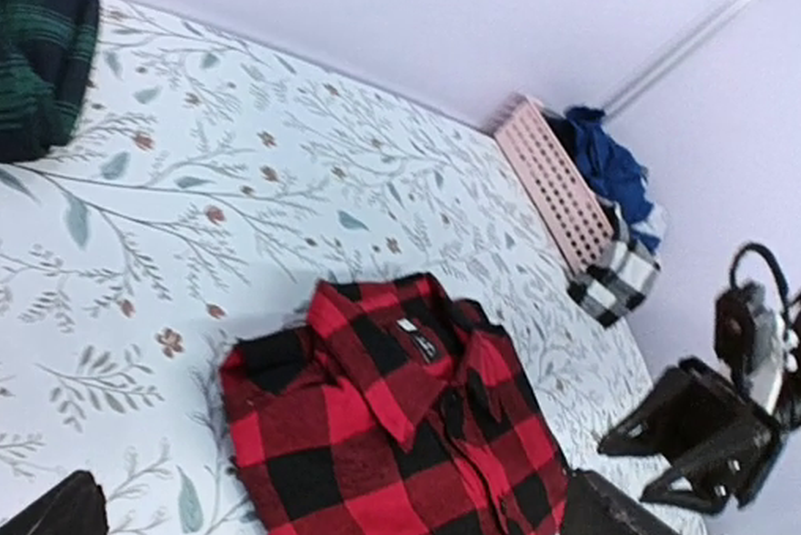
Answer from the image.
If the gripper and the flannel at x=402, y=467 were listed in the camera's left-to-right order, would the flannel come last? yes
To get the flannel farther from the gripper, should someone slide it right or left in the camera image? right
